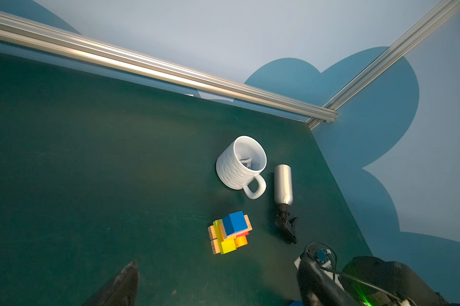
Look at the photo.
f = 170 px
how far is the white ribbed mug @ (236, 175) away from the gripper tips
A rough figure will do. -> 30 centimeters.
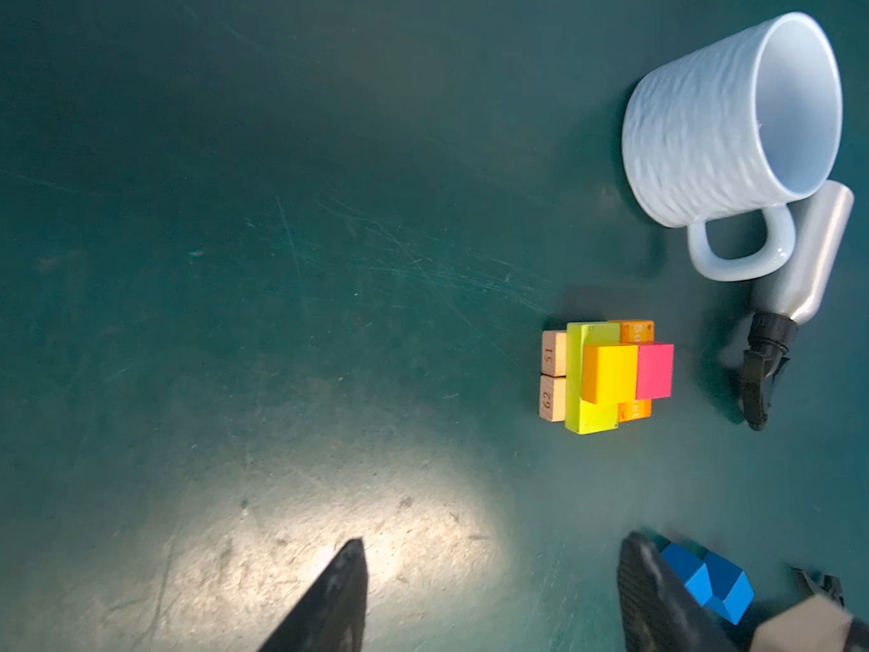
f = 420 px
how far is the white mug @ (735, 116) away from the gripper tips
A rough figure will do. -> 23 centimeters.
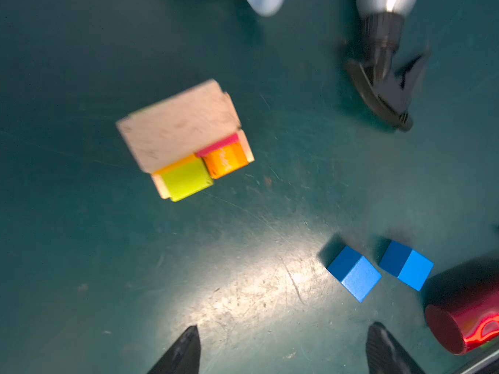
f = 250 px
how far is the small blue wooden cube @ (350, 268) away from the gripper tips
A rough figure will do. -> 14 centimeters.
